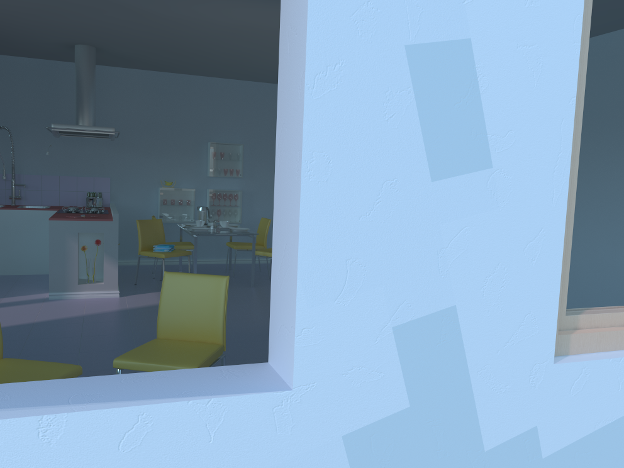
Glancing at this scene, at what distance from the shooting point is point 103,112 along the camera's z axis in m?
6.97

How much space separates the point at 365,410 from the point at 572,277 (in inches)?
153

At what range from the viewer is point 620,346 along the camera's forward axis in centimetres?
170

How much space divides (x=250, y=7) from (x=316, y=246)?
3564mm

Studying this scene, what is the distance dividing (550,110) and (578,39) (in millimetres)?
200

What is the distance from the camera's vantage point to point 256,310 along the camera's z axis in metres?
5.06

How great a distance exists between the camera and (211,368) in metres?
1.39

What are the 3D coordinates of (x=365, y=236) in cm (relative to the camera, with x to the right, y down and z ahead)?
(12, 1, 129)

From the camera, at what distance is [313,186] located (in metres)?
1.23

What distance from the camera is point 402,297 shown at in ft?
4.40

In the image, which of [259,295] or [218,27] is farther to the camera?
[259,295]

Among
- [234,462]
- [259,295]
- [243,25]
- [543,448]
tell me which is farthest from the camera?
[259,295]

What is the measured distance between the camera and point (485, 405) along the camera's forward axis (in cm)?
147

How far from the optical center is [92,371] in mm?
3343

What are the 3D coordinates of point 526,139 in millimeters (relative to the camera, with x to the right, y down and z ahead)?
(547, -240, 1424)

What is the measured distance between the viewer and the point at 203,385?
1276 millimetres

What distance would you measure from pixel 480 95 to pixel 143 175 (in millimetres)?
6414

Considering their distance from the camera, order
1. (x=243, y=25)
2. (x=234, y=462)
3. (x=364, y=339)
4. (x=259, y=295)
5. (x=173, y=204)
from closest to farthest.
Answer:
(x=234, y=462) < (x=364, y=339) < (x=243, y=25) < (x=259, y=295) < (x=173, y=204)

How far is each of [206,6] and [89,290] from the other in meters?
2.79

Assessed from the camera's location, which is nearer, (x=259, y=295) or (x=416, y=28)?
(x=416, y=28)

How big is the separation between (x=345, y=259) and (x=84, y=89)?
17.8 feet

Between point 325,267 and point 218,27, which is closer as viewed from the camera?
point 325,267

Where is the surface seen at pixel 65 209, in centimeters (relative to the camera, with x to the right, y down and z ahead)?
(-282, -28, 639)
